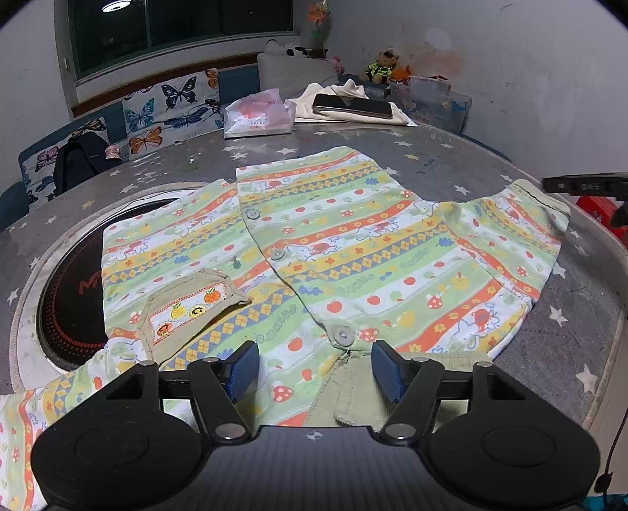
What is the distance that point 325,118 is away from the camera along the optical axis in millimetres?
521

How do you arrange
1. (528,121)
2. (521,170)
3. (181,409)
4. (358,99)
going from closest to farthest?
1. (181,409)
2. (521,170)
3. (358,99)
4. (528,121)

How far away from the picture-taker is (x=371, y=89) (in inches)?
61.61

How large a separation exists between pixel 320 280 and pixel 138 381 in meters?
0.134

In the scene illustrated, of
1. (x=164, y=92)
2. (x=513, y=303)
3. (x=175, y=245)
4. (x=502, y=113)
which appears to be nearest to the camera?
(x=513, y=303)

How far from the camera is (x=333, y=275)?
0.696 ft

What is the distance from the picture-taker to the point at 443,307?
190mm

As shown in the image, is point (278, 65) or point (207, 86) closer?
point (207, 86)

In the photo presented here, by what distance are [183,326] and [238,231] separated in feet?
0.373

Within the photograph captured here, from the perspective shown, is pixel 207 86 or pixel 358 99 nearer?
pixel 358 99

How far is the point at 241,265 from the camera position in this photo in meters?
0.229

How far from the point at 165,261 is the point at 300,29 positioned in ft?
9.435

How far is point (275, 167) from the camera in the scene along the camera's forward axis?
0.351m

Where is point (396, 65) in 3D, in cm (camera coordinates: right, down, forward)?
(54.5, -141.7, 152.7)

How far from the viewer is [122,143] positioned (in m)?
1.286

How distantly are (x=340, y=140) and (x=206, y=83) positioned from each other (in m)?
1.494

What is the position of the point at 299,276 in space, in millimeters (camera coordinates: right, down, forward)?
(-11, -1, 199)

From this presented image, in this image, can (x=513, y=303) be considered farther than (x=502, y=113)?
No

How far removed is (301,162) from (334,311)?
24.7 cm

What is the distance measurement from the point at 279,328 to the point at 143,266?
0.497 feet

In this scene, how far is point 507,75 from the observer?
3.252ft

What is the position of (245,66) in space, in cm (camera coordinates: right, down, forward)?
(-47.8, -143.7, 156.8)

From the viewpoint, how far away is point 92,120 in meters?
1.112
